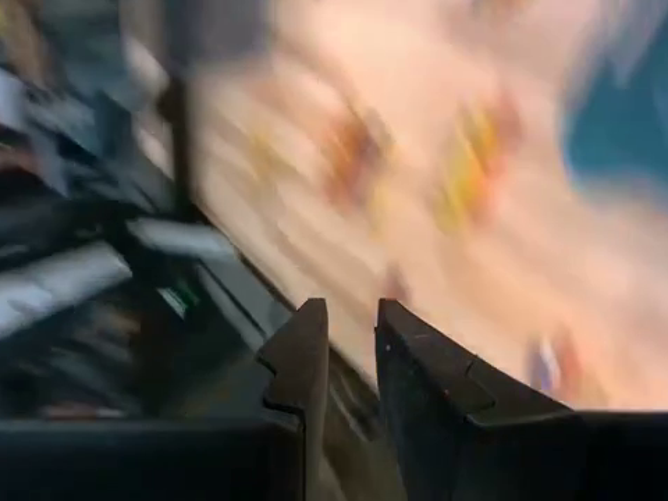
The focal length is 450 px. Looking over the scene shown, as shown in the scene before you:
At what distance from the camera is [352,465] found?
1.608 ft

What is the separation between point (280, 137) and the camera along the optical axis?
19.45 inches

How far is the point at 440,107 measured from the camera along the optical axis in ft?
1.103

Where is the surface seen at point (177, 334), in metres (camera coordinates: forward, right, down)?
(2.744, -0.966, 0.517)

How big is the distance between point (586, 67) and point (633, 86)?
0.155 feet

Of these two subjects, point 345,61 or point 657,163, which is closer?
point 657,163

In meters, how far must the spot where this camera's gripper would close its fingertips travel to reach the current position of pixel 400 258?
0.316

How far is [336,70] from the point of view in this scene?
1.311 feet

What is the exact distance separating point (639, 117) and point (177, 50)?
18.38 inches

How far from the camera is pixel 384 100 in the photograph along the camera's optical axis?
0.372 m

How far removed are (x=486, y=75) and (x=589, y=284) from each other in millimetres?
153

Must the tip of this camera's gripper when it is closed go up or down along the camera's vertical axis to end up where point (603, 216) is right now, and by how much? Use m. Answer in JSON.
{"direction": "up", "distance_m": 0.039}

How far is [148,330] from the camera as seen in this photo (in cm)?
271.0

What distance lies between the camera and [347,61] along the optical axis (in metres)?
0.387

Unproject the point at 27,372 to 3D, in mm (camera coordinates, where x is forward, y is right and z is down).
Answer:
(2359, -1660, 658)

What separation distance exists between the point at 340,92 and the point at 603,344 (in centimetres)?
28.5

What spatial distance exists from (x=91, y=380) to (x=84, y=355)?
0.159 meters

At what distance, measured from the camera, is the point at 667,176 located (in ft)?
0.703

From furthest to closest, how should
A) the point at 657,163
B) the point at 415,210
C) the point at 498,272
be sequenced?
the point at 415,210 > the point at 498,272 > the point at 657,163

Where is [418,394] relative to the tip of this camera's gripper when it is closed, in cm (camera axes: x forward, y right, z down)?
(-3.1, 0.8, 0.6)

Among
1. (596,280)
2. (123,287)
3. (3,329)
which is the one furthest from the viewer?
(123,287)

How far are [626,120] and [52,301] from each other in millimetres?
3045

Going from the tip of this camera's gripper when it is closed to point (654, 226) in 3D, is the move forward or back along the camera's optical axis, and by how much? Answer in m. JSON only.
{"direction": "forward", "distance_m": 0.153}

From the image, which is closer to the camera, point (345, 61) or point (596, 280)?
point (596, 280)

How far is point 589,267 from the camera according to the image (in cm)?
29.7

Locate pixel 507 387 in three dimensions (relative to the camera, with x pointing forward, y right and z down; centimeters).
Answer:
(6.7, 2.5, 2.0)

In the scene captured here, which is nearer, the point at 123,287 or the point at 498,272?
the point at 498,272
